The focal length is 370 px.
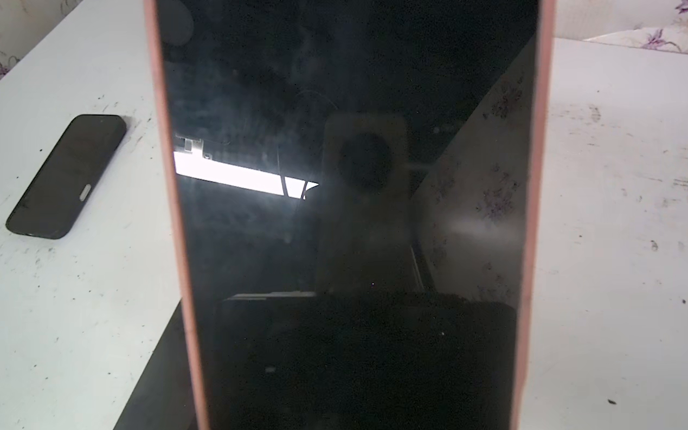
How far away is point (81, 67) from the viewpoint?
0.537 meters

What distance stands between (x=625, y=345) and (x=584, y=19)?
0.341 m

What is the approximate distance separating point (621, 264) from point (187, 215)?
1.023 feet

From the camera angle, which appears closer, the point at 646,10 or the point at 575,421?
the point at 575,421

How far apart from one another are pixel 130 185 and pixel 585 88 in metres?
0.475

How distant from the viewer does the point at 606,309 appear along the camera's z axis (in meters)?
0.251

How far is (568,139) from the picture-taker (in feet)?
1.093

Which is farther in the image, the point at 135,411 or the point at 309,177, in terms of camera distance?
the point at 135,411

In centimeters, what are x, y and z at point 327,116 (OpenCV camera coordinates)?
(-0.3, -1.7, 7.2)

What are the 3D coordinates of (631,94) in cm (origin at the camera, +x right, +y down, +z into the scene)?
(27.4, -10.6, 34.6)

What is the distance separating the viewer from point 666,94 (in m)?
0.339

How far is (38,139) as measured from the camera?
474mm

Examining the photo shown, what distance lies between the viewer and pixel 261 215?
75 millimetres

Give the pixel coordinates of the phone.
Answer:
(349, 153)

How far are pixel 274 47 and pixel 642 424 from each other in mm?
290

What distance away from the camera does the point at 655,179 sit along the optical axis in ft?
0.975

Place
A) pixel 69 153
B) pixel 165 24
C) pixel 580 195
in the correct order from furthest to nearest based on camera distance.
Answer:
1. pixel 69 153
2. pixel 580 195
3. pixel 165 24

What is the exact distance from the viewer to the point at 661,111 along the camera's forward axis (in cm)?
33.0
